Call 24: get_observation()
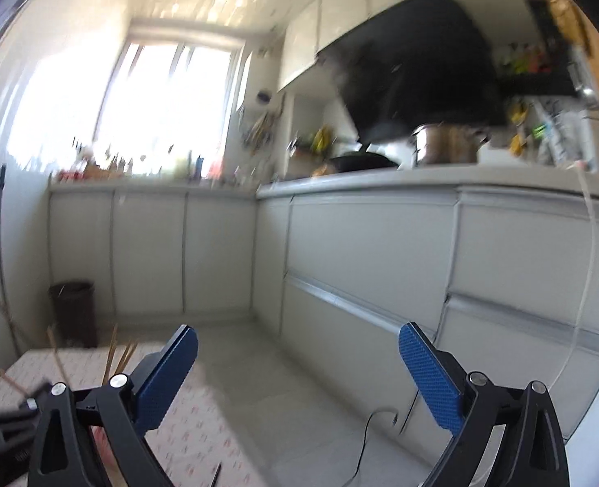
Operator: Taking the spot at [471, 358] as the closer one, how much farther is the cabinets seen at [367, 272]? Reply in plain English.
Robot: Around 29.2 centimeters deeper.
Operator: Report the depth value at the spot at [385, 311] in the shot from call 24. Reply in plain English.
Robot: The depth is 62.1 centimeters.
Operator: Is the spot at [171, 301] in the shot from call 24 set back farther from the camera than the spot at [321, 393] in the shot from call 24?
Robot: Yes
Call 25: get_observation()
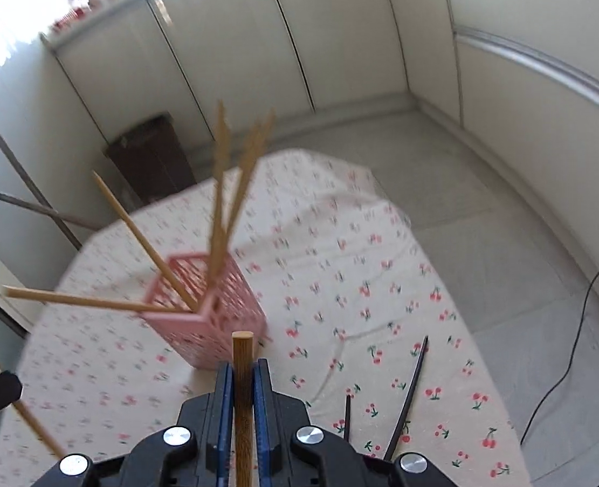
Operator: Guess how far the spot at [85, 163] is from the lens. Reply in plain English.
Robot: Depth: 95.5 centimeters.
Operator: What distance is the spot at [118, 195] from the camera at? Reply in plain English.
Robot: About 111.5 centimeters.
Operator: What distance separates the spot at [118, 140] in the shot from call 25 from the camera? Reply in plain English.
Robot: 103.3 centimeters or so.
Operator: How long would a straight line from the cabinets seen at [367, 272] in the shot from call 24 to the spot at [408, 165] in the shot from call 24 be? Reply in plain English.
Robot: Just about 80.8 centimeters.
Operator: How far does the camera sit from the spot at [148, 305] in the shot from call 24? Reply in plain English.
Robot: Looks like 114.7 centimeters.
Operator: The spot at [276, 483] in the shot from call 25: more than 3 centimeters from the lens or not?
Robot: Yes
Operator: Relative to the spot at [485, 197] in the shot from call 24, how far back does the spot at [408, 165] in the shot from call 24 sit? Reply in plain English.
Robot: The spot at [408, 165] in the shot from call 24 is farther by 80.3 centimeters.
